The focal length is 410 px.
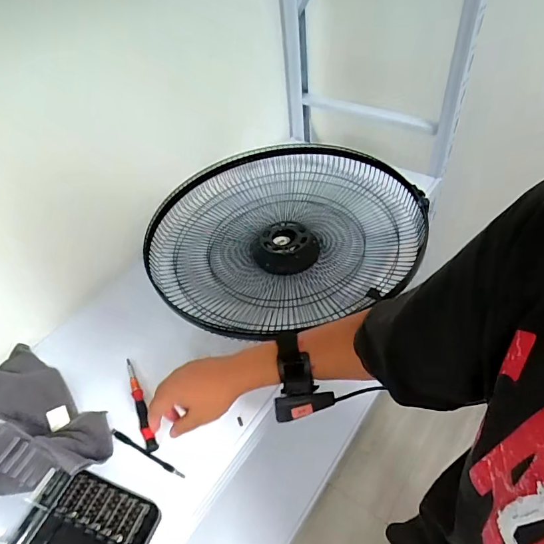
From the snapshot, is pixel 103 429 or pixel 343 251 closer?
pixel 103 429

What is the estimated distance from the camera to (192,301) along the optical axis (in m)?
0.697

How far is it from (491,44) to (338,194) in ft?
1.342

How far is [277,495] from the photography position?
50.01 inches

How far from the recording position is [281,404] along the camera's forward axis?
0.466 metres

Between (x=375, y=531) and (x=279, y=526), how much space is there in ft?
1.023

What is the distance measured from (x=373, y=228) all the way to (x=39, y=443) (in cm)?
63.5

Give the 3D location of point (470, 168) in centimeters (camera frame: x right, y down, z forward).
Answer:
(47.4, -24.5, 97.2)

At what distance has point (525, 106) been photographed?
3.183 ft

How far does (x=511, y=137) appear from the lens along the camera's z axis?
3.237 ft

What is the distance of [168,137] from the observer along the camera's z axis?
120.0 centimetres

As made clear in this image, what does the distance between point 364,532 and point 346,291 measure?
1.007 metres

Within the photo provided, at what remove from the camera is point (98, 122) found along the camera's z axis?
1089 mm

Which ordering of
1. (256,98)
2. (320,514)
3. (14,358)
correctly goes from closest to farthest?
(14,358)
(256,98)
(320,514)

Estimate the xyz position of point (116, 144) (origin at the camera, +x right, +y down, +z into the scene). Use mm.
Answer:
(-435, -357, 1181)

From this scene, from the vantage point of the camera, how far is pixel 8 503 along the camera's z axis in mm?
518

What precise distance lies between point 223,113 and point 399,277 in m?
0.663

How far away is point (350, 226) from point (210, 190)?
30.8cm

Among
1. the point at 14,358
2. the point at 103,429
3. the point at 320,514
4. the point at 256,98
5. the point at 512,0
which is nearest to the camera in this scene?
the point at 103,429

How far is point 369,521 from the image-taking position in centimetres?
129.2

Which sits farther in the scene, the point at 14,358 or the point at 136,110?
the point at 136,110

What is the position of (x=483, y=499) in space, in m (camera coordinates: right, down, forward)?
(0.148, 0.159, 0.276)
